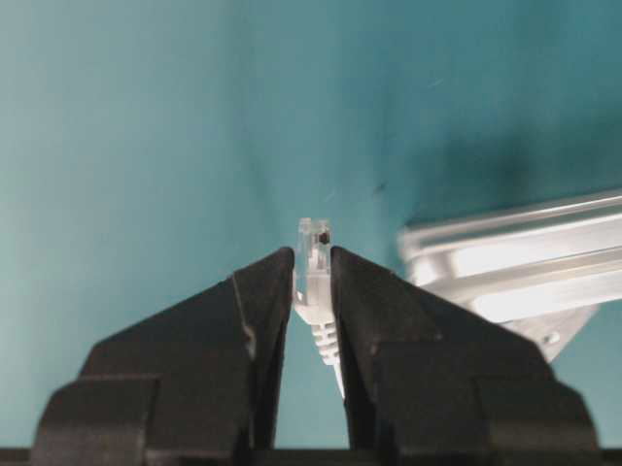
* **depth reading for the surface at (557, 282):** 21.6 cm
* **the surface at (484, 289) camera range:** 21.5 cm
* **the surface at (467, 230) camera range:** 22.5 cm
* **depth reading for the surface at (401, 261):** 23.8 cm
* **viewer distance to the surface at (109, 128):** 22.0 cm
